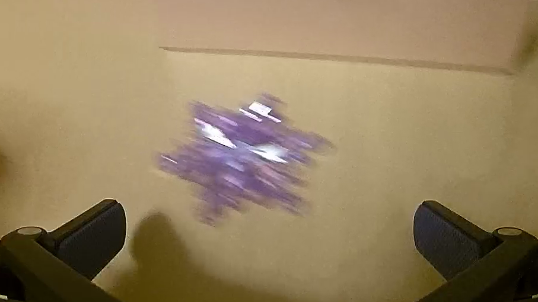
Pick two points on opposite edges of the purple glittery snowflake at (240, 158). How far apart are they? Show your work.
True size ≈ 6.8 cm
Opposite edges: (160, 167), (326, 149)
Size in pixels = √((326 - 160)² + (167 - 149)²) = 167 px
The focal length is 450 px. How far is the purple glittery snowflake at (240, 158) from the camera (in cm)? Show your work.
Distance from the camera = focal length × true size / size in pixels = 450 × 6.8 / 167 = 18.3 cm
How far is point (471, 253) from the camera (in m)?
0.092
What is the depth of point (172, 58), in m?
0.227
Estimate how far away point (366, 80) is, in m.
0.216
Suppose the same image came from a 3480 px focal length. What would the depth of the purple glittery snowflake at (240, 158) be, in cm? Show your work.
Distance from the camera = focal length × true size / size in pixels = 3480 × 6.8 / 167 = 141.7 cm
